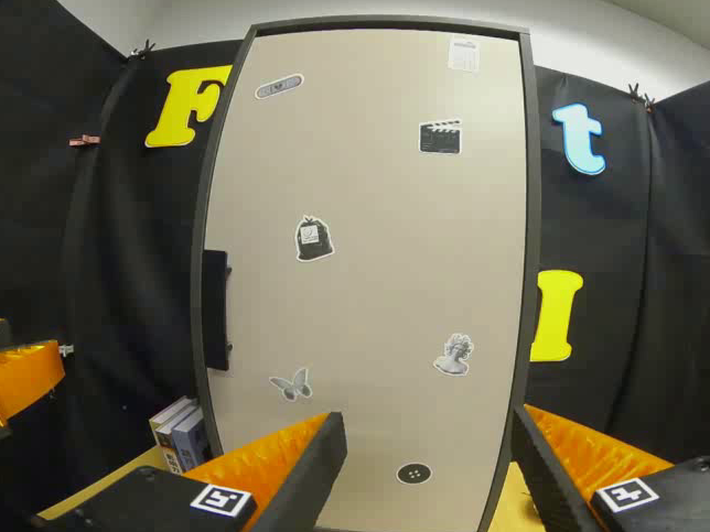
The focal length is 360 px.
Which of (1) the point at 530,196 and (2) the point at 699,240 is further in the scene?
(2) the point at 699,240

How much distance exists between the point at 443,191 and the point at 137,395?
1065 millimetres

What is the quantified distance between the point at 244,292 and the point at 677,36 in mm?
2677

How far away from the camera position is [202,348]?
0.391 metres

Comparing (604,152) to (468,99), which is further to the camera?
(604,152)

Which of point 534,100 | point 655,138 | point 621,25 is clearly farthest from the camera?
point 621,25

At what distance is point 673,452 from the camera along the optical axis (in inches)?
18.32

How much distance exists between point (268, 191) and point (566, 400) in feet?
3.864

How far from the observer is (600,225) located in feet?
3.088

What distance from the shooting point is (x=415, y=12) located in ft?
3.660

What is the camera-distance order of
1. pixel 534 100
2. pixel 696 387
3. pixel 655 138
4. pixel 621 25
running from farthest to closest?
1. pixel 621 25
2. pixel 655 138
3. pixel 696 387
4. pixel 534 100

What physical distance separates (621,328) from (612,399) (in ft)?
0.853

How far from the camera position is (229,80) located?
0.408 meters

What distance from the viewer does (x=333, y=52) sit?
383 millimetres

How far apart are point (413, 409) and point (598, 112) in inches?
48.44

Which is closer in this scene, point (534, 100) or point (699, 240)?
point (534, 100)

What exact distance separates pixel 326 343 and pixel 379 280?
99 millimetres

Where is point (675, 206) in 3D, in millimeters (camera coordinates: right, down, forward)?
(865, -183, 661)

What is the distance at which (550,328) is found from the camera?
38.43 inches

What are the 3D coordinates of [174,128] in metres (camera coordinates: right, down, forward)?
(-0.558, -0.445, 0.883)

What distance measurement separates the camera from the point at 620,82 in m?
1.122

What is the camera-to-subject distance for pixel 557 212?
3.243ft

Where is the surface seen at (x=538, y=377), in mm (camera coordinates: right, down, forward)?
(651, 476, 1110)
